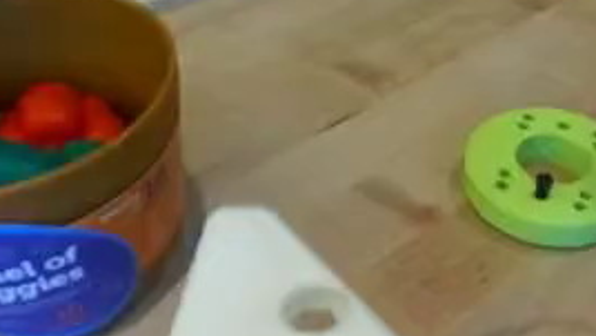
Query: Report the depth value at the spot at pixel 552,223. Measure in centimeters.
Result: approximately 36.6 cm
